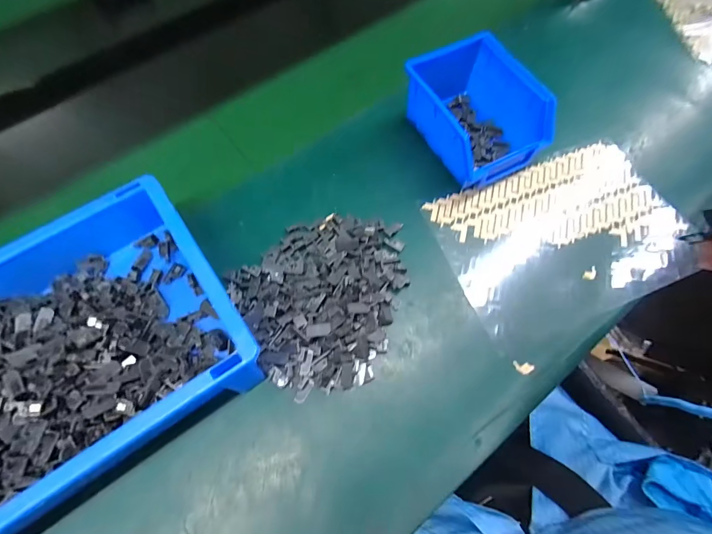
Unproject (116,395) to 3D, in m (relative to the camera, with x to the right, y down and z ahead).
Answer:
(-0.179, 0.096, 0.268)

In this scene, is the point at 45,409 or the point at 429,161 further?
the point at 429,161

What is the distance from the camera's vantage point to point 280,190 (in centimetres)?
40.3

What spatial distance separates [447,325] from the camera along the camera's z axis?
13.51 inches

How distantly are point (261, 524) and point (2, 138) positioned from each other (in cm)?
56.1

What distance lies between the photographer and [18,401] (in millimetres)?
258

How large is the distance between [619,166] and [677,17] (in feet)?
0.883

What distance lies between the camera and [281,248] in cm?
36.0

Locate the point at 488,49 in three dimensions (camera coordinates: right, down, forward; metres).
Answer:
(0.143, -0.233, 0.385)

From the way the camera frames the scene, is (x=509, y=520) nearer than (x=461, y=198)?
Yes

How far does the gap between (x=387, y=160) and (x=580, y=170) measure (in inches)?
8.61

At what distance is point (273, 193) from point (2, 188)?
381 mm

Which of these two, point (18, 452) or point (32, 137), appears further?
point (32, 137)

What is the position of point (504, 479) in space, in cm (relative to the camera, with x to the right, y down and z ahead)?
(14.7, 21.0, 35.6)

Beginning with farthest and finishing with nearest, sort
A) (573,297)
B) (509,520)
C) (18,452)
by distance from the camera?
(573,297) > (509,520) > (18,452)

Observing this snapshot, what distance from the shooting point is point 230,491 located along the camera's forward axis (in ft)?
0.950

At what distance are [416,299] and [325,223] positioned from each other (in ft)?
0.406

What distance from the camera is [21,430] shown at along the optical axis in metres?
0.252

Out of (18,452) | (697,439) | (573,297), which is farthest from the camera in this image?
(697,439)

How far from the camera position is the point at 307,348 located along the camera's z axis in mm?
318

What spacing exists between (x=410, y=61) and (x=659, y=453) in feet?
1.460

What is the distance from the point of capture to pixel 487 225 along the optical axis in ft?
1.251

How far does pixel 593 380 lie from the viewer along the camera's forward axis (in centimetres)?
46.1
